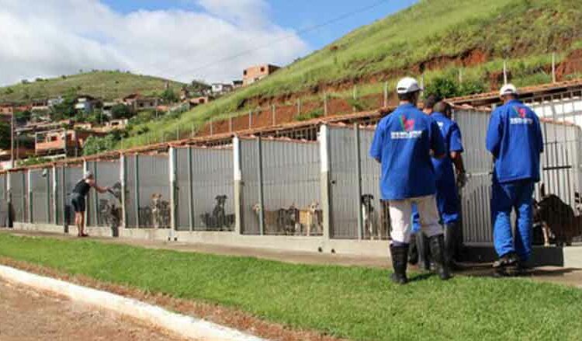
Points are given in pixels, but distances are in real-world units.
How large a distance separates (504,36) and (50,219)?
33077 millimetres

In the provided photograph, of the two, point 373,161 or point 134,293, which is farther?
point 373,161

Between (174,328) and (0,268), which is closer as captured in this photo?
(174,328)

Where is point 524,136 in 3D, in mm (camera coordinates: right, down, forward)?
(2238, -328, 6953)

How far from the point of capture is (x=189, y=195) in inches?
576

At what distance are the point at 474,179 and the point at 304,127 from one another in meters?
4.79

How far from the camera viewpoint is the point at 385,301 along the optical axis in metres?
6.07

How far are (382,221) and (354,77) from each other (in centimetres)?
4158

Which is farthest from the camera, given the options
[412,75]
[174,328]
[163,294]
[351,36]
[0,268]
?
[351,36]

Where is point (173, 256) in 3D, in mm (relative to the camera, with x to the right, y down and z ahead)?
(-1689, 1237, 10406)

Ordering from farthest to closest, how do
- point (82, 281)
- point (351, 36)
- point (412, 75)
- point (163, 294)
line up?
point (351, 36) → point (412, 75) → point (82, 281) → point (163, 294)

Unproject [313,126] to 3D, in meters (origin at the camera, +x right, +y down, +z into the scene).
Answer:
(0.39, -0.77, 12.68)

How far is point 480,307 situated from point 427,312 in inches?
16.0

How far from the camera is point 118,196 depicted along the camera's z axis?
1727 centimetres

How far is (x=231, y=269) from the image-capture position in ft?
28.2

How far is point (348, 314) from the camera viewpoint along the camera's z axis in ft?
19.3

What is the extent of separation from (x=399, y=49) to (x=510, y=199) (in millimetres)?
47380

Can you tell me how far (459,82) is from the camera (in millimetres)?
32875

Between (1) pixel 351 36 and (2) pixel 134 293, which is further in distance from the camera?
(1) pixel 351 36

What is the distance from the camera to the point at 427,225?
6.75 m

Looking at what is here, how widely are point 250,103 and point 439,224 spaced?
51.4 metres

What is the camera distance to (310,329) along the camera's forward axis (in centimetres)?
568

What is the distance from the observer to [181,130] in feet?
173
